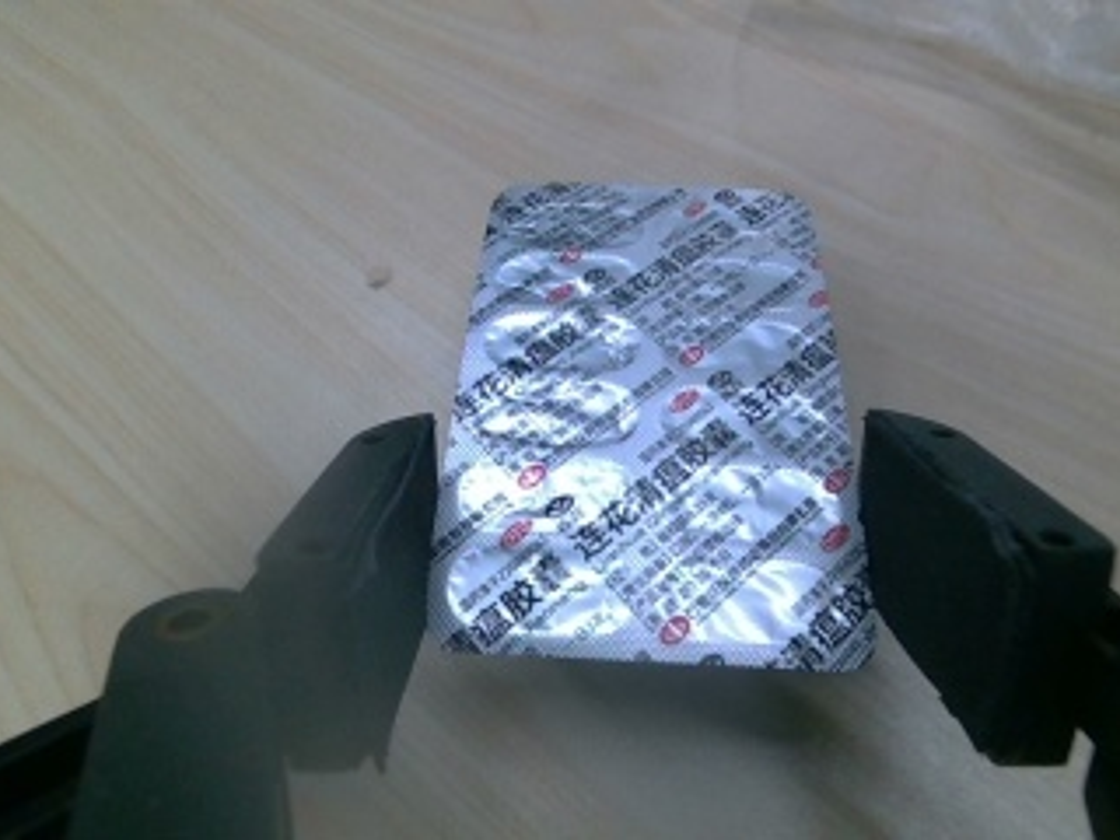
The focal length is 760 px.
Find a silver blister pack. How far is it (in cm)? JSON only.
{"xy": [649, 537], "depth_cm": 8.8}
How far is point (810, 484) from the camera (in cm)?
9.0
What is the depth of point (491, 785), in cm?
11.2
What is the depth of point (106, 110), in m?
0.210
